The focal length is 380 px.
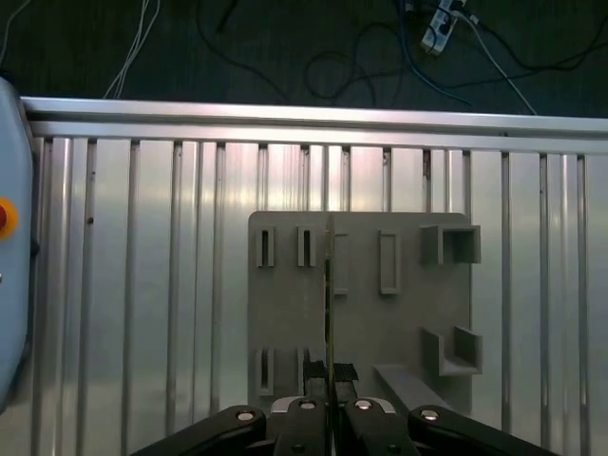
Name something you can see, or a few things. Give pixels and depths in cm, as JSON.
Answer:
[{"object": "ribbed aluminium table", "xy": [143, 284], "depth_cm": 34.5}, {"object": "grey fixture plate", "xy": [409, 237], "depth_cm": 35.3}]

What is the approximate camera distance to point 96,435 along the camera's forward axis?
0.338 meters

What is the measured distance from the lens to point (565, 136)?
37.7cm

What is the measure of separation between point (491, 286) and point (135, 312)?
338 mm

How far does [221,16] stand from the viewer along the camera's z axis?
119.9 centimetres

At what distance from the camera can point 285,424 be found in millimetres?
99

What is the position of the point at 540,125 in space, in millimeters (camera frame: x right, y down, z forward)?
(237, -107, 371)

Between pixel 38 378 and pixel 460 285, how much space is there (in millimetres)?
398

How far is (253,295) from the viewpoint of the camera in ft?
1.130

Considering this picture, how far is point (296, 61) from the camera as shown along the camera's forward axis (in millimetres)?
1207

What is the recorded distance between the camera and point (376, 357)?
1.138 feet

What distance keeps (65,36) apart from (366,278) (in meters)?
1.345

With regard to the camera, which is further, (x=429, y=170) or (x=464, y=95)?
(x=464, y=95)

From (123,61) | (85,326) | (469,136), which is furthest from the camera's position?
(123,61)

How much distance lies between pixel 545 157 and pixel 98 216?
43.8cm

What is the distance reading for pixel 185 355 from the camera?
1.131ft

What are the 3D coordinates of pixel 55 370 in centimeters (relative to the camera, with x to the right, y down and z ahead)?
(-22.4, 12.4, 33.8)

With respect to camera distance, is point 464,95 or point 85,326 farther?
point 464,95
